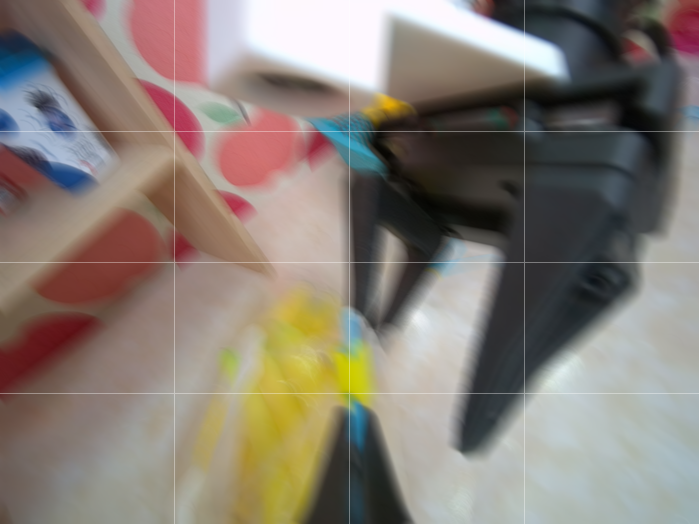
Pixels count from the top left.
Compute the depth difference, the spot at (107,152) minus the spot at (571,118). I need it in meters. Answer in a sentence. How much farther the spot at (107,152) is than the spot at (571,118) from the camera: 0.257 m.
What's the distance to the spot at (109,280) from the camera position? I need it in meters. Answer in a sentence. The spot at (109,280) appears at a camera distance of 0.534 m.
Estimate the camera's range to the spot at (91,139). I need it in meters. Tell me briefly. The spot at (91,139) sits 0.313 m from the camera.
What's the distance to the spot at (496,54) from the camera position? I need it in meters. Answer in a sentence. The range from the camera to the spot at (496,54) is 0.071 m.
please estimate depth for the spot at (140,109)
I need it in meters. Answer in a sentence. The range from the camera to the spot at (140,109) is 0.283 m.
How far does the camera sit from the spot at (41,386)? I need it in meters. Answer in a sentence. The image puts the spot at (41,386) at a depth of 0.469 m.
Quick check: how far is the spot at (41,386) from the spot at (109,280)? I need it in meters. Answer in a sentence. Measured in 3D, the distance from the spot at (41,386) to the spot at (109,280) is 0.172 m.
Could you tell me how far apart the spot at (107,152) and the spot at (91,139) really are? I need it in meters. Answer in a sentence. The distance separating the spot at (107,152) and the spot at (91,139) is roughly 0.019 m.
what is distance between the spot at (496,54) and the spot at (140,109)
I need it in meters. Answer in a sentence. From the spot at (496,54) to the spot at (140,109) it is 0.329 m.
